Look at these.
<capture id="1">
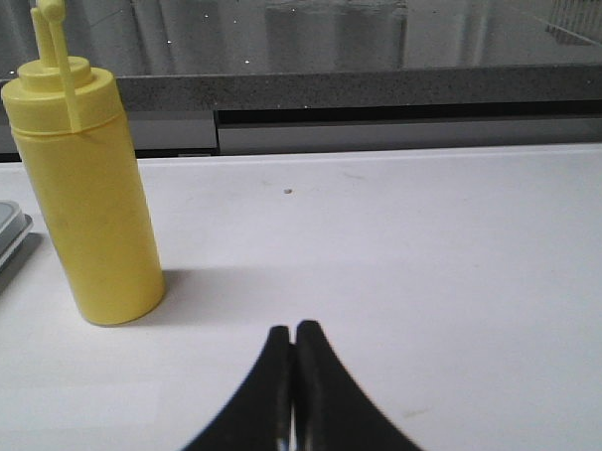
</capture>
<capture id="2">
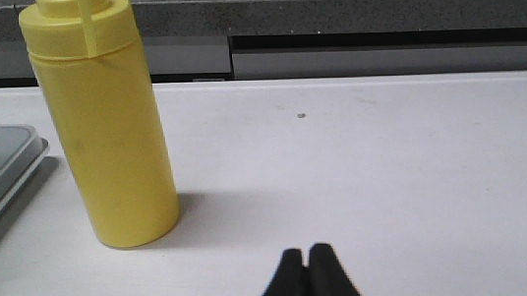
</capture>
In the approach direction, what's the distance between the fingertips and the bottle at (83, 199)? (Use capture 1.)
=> 17.5 cm
